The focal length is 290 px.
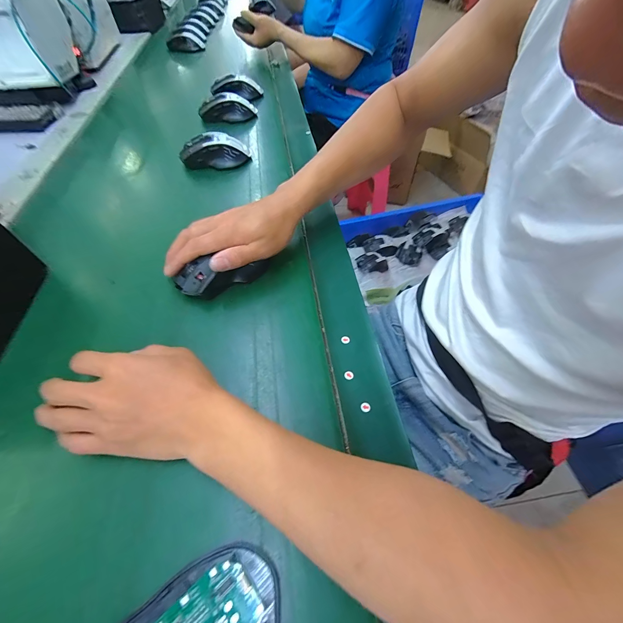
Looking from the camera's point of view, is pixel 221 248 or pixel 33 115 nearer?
pixel 221 248

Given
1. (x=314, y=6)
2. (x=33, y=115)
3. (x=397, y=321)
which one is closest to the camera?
(x=397, y=321)

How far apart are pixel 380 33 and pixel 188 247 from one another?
2.846 feet

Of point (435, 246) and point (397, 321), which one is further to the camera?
point (435, 246)

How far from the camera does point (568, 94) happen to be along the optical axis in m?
0.185

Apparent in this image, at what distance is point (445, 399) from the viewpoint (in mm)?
385

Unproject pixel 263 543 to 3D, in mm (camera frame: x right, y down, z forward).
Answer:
(-34, 161, 199)

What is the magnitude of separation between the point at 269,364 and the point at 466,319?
24.7 cm

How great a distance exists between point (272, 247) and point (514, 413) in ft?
1.156

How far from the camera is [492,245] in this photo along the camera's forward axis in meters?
0.294

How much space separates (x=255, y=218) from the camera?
12.23 inches

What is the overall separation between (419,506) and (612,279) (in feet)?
0.643

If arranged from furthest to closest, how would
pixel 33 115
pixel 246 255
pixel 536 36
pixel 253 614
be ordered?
pixel 33 115, pixel 246 255, pixel 536 36, pixel 253 614

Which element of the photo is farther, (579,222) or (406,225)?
(406,225)

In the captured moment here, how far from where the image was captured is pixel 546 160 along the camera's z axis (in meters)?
0.208

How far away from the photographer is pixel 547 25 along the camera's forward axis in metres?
0.189

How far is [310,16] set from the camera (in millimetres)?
802

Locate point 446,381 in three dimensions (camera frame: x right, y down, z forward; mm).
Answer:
(182, 94, 386)

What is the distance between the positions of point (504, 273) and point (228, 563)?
0.339m

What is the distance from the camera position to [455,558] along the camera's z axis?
146mm

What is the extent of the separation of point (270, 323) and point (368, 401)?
12.8cm

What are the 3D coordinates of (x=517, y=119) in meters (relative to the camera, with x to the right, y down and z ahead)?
(0.163, -0.152, 0.227)

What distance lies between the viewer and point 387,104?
1.158 feet
